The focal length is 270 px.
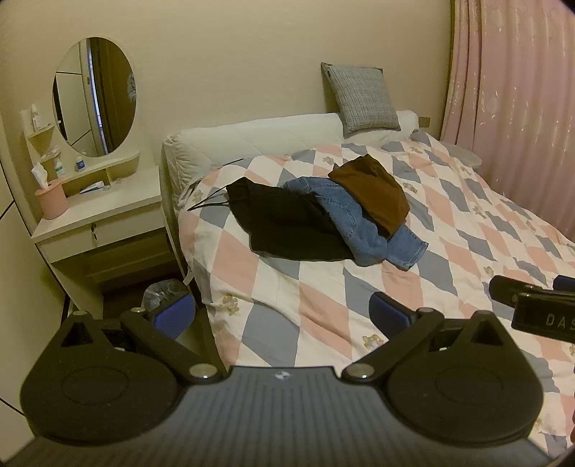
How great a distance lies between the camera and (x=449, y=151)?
1.62 metres

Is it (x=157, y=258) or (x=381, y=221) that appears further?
(x=157, y=258)

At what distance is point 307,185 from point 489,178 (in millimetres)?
1710

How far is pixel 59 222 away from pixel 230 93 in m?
0.93

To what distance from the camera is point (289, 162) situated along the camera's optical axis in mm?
1063

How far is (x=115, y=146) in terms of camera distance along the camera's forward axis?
100.3 centimetres

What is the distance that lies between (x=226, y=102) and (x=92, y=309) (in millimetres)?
1263

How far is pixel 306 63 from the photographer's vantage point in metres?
1.18

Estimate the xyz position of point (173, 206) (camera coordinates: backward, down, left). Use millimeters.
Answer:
(-1147, -127, 509)

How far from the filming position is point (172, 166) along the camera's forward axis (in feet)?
3.58

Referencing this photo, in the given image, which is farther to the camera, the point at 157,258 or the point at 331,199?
the point at 157,258

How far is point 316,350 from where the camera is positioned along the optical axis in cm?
53.8

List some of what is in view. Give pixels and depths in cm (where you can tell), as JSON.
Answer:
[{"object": "white dressing table", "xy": [104, 208], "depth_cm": 84.9}, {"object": "black garment", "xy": [284, 219], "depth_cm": 76.0}, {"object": "pink tissue holder", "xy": [52, 199]}, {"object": "brown garment", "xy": [374, 190], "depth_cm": 77.7}, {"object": "grey cushion", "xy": [361, 97], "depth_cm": 123.2}, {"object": "quilted bed", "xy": [467, 223], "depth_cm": 89.2}]

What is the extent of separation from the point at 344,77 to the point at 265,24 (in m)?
0.49

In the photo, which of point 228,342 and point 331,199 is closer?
point 228,342

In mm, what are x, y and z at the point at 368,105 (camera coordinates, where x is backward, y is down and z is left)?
(-1246, -666, -428)

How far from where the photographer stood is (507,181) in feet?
4.77

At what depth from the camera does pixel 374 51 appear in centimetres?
128.1
